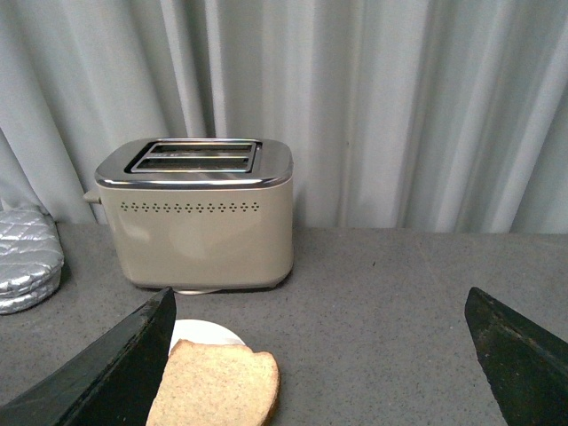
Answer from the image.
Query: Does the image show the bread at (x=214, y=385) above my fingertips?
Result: no
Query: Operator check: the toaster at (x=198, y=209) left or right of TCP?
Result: left
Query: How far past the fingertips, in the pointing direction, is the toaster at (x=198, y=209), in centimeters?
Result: ~29.8 centimeters
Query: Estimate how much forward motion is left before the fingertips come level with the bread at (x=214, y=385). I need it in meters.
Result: ~0.146 meters
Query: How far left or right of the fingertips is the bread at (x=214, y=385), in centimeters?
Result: left: 7.9 centimeters
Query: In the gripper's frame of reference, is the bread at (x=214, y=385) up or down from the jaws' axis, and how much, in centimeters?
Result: down: 25.5 centimeters
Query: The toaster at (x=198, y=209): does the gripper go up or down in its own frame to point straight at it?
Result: down
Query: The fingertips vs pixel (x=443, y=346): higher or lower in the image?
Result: higher
